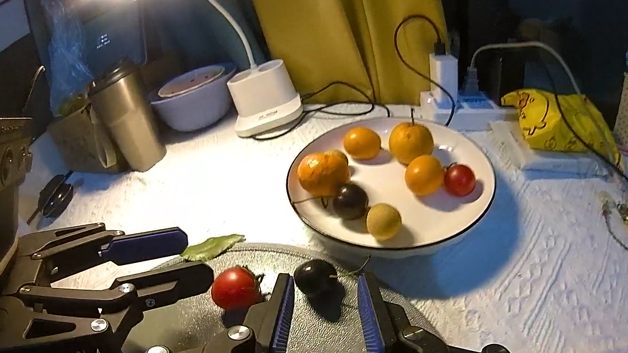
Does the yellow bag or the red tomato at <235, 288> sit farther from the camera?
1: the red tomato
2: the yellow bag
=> 2
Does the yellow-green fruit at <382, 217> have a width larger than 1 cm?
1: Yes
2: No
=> 1
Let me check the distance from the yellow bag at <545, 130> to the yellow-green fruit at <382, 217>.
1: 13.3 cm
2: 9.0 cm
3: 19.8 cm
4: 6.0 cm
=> 3
